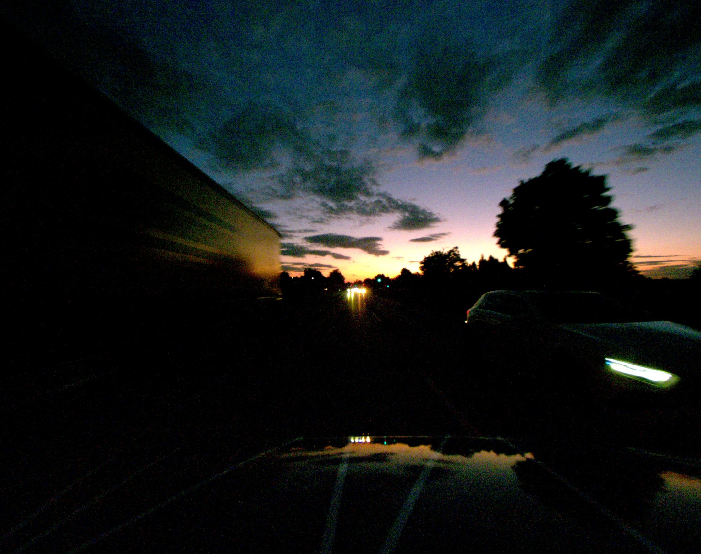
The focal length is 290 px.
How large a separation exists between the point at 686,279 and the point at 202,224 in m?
112

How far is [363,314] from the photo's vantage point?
55.7ft

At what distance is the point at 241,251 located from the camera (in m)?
8.03

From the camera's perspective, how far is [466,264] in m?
62.5

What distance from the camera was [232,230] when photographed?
24.7 feet

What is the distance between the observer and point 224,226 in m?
7.02

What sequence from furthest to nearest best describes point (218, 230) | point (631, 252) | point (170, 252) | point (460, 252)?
1. point (460, 252)
2. point (631, 252)
3. point (218, 230)
4. point (170, 252)

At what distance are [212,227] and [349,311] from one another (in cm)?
1397

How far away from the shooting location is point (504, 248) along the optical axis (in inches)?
1341

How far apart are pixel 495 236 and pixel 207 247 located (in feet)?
106

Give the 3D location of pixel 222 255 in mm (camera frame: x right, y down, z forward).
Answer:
(-3058, -505, 6894)

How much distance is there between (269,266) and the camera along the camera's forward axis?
35.1ft

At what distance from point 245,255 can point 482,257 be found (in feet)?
208

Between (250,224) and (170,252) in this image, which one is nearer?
(170,252)

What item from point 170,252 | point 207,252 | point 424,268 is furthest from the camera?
point 424,268

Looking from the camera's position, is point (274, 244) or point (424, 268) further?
point (424, 268)

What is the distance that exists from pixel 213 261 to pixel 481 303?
5.88m

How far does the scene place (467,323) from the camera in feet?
20.0

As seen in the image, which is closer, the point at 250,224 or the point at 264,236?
the point at 250,224

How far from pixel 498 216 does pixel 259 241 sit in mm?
31608

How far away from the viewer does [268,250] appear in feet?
35.3

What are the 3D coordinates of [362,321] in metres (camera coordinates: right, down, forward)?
(0.54, 2.09, 13.14)

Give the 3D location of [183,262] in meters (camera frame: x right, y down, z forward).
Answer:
(-3.07, -0.26, 5.32)
